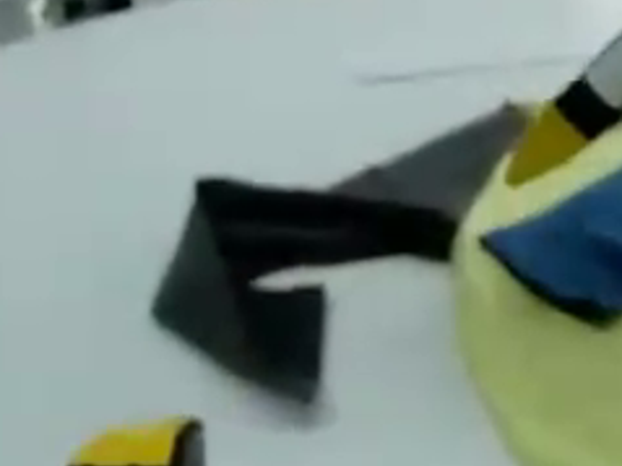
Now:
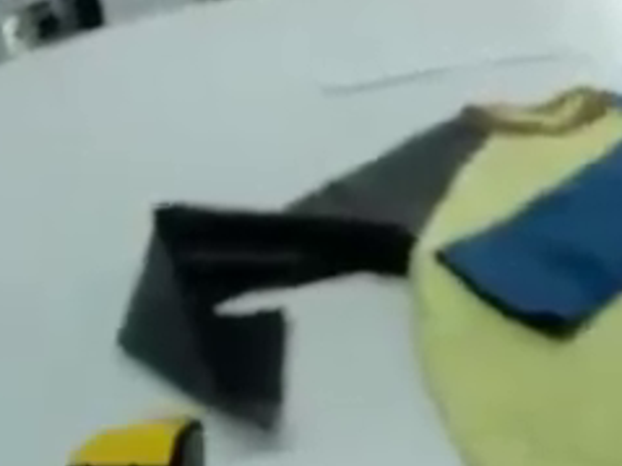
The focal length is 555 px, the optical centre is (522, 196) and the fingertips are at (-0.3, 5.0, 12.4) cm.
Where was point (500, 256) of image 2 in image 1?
[542, 245]
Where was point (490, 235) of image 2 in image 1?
[532, 225]
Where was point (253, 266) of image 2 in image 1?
[296, 242]
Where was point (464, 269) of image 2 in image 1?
[507, 255]
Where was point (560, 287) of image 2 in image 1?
[601, 278]
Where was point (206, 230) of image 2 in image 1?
[249, 205]
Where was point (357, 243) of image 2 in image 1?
[399, 225]
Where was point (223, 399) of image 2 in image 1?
[261, 372]
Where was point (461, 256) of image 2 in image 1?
[504, 243]
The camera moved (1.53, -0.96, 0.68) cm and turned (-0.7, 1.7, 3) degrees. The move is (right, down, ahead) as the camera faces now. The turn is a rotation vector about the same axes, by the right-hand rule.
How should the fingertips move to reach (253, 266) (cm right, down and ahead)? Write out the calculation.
In image 1: (296, 242)
Lens distortion: too large to triangulate
Depth ≈ 29.0 cm
Right of the camera ≈ -15.4 cm
Down from the camera ≈ 4.0 cm
Offset = (right, down, depth) - fingertips = (-15.4, 4.0, 29.0) - (-0.3, 5.0, 12.4) = (-15.1, -1.0, 16.6) cm
Between the fingers? no
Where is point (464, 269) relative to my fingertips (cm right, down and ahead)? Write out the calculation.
In image 1: (507, 255)
Lens distortion: small
Corrected for the turn = (507, 255) rotated by (0.7, -1.7, -3) degrees = (493, 249)
Parallax in x = 493 - 464 = 29 px
Pixels from centre = 493 - 522 = -29 px
Depth = (focal length * move right - pixels from centre * move ahead) / parallax = (555 * 1.53 - (-29) * 0.68) / 29 = (849.15 - (-19.72)) / 29 = 868.87 / 29 = 30.0 cm
Right of the camera = (x - centre x) * depth / focal length = (464 - 522) * 30.0 / 555 = -3.1 cm
Down from the camera = (y - centre y) * depth / focal length = (269 - 196) * 30.0 / 555 = 3.9 cm
Offset = (right, down, depth) - fingertips = (-3.1, 3.9, 30.0) - (-0.3, 5.0, 12.4) = (-2.8, -1.1, 17.6) cm
Between the fingers? no
